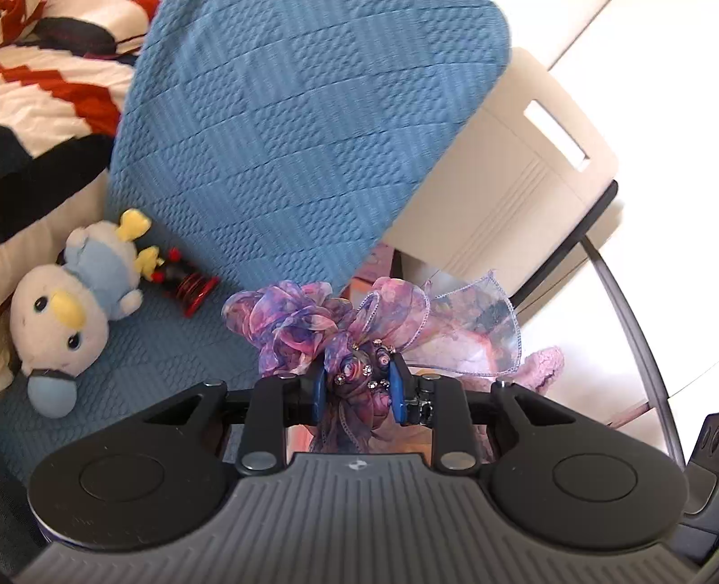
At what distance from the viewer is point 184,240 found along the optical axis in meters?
0.408

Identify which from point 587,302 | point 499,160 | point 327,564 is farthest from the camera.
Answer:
point 587,302

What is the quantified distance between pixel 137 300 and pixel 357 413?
351 millimetres

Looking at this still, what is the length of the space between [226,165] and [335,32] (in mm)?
184

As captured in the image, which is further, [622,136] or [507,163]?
[622,136]

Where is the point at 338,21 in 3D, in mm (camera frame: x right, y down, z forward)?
(-22, -246, 243)

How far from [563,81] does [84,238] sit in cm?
127.3

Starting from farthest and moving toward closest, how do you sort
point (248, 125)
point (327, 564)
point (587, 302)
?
point (587, 302) → point (248, 125) → point (327, 564)

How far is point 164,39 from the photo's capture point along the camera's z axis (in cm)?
23.2

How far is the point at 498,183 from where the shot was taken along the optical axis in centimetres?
43.1

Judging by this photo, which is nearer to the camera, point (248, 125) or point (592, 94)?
point (248, 125)

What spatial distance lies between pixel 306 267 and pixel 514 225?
12.56 inches

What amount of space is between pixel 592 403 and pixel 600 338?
0.120 metres

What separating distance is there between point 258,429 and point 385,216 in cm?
31.6

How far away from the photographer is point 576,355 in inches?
20.13

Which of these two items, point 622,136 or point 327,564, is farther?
point 622,136

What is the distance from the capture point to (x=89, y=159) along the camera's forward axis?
0.316 metres

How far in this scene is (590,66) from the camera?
69.1 cm

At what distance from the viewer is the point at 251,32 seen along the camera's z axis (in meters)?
0.246

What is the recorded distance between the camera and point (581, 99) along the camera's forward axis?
712 millimetres

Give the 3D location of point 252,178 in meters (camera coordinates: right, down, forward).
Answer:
(-0.121, -0.118, 0.348)

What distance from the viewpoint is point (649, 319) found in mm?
411

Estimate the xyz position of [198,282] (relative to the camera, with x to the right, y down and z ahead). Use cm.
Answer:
(-21.8, -0.4, 41.5)
